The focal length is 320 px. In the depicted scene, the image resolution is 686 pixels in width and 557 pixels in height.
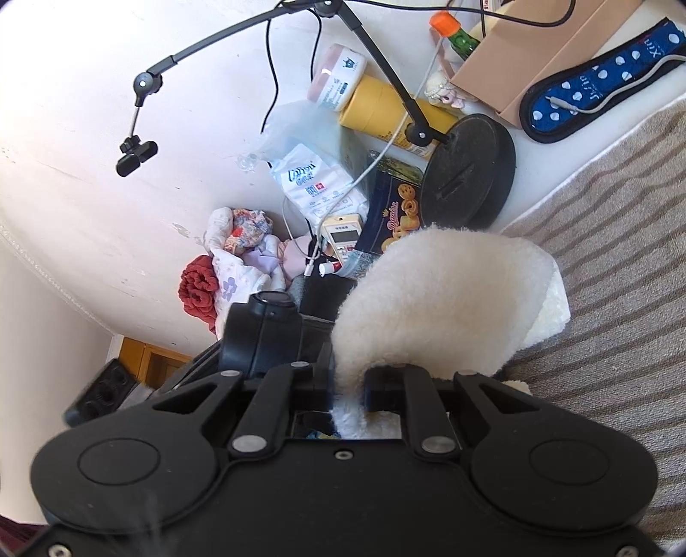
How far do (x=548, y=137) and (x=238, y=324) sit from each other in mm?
290

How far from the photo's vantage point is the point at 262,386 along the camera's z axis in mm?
80

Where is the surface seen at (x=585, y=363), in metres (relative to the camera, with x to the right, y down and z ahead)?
(0.153, 0.055, 0.157)

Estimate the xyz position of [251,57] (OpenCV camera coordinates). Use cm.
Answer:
(-14.5, -33.9, 39.0)

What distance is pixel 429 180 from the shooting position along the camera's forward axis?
386 mm

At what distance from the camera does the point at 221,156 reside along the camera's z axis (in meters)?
0.595

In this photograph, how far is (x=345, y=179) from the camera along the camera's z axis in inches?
15.04

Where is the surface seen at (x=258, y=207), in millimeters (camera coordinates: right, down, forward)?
(-211, -170, 744)

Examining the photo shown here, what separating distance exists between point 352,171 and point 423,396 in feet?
1.160

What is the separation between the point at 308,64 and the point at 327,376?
1.532 ft

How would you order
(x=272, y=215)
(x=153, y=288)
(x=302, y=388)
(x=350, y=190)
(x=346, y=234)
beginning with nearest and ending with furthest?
(x=302, y=388) < (x=350, y=190) < (x=346, y=234) < (x=272, y=215) < (x=153, y=288)

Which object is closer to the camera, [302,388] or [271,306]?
[302,388]

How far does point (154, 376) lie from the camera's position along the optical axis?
129.44 inches

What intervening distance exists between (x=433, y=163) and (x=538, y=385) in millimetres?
299

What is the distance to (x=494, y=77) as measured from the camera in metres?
0.222

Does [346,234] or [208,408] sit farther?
[346,234]

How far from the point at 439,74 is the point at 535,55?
4.97 inches

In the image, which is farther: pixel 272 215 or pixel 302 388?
pixel 272 215

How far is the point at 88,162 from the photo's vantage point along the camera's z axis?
607 mm

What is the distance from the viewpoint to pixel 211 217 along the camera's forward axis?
744mm

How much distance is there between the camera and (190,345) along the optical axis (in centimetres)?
259.1

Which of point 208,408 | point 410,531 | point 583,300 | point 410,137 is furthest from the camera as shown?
point 410,137

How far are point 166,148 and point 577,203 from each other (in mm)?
718
